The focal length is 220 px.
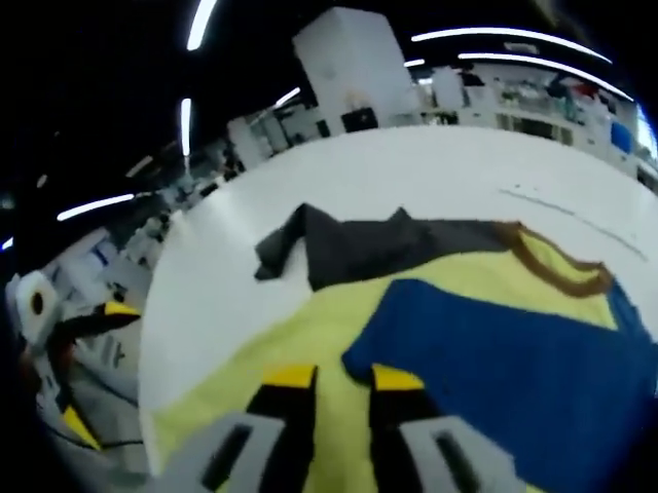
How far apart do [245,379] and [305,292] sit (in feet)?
0.335

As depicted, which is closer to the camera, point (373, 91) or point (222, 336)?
point (222, 336)

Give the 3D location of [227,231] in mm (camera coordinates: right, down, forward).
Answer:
(-254, -81, 449)

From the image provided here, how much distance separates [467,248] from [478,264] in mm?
24

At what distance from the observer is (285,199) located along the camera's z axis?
1.544 feet

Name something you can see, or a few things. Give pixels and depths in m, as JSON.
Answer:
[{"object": "blue sleeve", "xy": [494, 370], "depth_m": 0.095}, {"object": "yellow cloth", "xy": [288, 318], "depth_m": 0.188}, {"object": "grey sleeve", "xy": [350, 252], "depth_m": 0.216}]

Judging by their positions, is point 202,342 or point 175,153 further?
point 175,153

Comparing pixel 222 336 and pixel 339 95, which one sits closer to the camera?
pixel 222 336

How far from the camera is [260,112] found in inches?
173.16

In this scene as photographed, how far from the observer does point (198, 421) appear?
123mm

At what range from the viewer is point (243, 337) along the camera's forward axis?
188 millimetres

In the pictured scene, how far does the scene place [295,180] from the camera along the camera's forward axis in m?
0.590

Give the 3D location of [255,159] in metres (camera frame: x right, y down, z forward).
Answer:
(-2.232, -2.916, 5.053)

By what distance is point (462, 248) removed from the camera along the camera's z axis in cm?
17.6

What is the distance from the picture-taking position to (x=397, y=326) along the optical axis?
0.141 meters

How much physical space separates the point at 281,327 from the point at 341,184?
0.334m

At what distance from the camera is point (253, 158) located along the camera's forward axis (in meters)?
5.021

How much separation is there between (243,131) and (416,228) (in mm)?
6193
